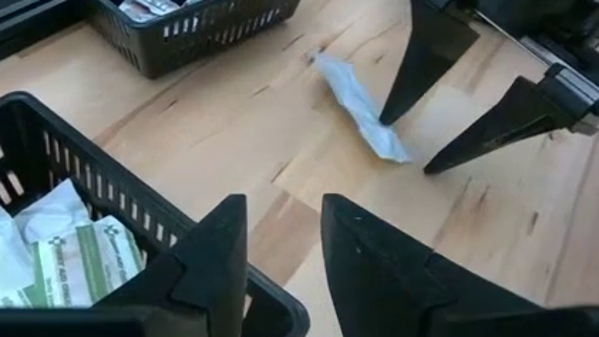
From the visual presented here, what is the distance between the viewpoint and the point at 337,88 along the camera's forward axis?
295 millimetres

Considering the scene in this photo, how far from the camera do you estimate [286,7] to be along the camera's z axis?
326 millimetres

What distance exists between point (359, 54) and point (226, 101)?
0.358 feet

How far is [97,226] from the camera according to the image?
18.0 cm

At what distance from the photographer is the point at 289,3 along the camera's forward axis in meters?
0.322

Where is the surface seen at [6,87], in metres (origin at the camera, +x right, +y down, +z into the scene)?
(-0.177, -0.049, 0.257)

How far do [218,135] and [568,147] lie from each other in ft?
0.704

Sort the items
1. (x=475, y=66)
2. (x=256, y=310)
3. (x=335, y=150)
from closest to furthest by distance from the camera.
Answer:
(x=256, y=310) < (x=335, y=150) < (x=475, y=66)

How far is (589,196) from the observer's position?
0.910 ft

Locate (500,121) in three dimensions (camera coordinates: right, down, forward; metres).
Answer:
(0.092, -0.022, 0.225)

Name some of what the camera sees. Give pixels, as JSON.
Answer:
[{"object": "black mesh tray", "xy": [2, 148]}]

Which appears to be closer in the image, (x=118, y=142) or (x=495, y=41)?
(x=118, y=142)

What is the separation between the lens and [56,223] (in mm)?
185

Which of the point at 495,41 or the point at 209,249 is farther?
the point at 495,41

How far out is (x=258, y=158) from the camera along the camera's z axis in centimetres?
25.6

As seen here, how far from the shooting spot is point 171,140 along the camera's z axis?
0.253 meters

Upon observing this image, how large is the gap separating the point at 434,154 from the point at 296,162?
0.083 metres

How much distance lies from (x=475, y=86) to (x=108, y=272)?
266 mm
